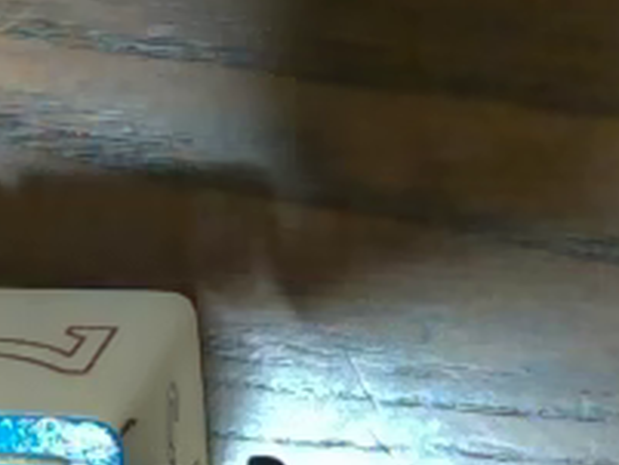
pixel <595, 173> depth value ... 106 mm
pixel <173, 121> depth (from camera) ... 109 mm
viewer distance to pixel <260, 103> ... 108 mm
